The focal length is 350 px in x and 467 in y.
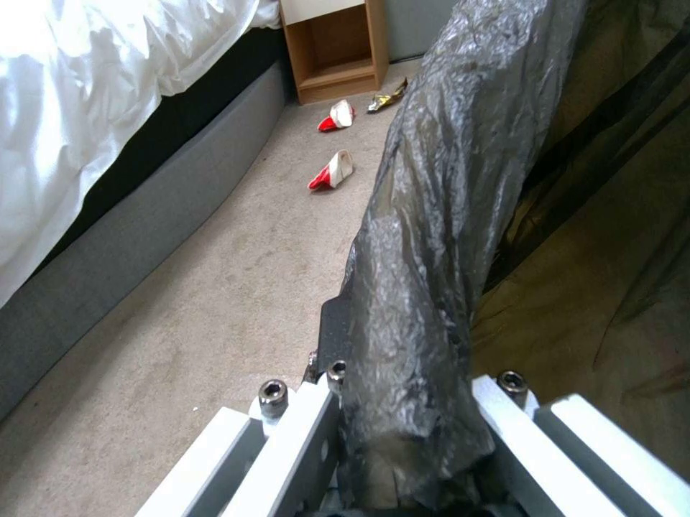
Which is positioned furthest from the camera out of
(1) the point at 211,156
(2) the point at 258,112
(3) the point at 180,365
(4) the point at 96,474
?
(2) the point at 258,112

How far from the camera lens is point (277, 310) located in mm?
684

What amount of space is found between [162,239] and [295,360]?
531 mm

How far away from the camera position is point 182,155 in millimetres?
919

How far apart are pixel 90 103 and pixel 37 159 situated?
0.125 m

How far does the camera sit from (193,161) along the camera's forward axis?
0.956 metres

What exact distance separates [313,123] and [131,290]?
773mm

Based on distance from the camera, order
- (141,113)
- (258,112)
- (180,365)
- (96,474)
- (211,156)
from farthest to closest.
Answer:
1. (258,112)
2. (211,156)
3. (141,113)
4. (180,365)
5. (96,474)

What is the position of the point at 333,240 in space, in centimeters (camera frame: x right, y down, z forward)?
(-2.6, -3.8, 80.3)

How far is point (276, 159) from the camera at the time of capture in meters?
1.188

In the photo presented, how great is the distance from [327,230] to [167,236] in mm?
431

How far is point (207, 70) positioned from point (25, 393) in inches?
27.78

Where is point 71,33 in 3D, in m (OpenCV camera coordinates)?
(-0.458, -0.288, 0.581)

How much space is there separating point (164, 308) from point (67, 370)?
0.637ft

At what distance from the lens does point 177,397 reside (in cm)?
58.9

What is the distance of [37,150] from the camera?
0.531m

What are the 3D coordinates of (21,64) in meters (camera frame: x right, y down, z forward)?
(-0.473, -0.218, 0.508)

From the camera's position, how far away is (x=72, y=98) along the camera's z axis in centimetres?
58.3

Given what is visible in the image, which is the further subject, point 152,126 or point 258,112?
point 258,112

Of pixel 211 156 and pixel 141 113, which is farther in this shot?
pixel 211 156

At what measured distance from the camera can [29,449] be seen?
584 millimetres

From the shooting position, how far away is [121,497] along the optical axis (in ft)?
1.592

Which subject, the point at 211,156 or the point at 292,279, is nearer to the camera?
the point at 292,279
